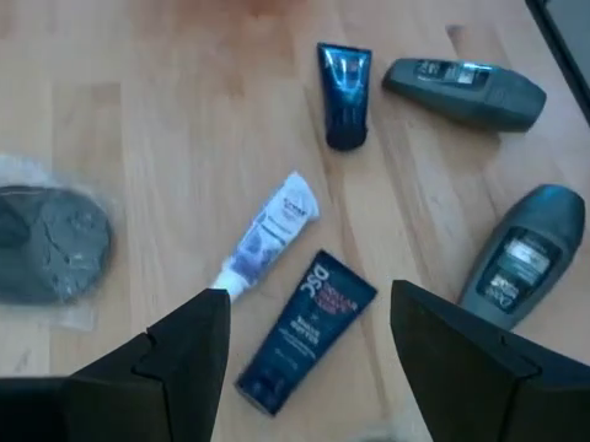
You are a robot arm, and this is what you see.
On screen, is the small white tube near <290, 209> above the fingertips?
Yes.

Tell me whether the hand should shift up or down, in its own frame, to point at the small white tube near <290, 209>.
Down.

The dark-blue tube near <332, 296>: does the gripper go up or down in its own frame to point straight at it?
Down.

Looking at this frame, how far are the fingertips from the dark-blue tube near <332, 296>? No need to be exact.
142mm.

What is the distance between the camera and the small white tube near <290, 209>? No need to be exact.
258mm.

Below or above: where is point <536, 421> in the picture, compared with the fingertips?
Below.

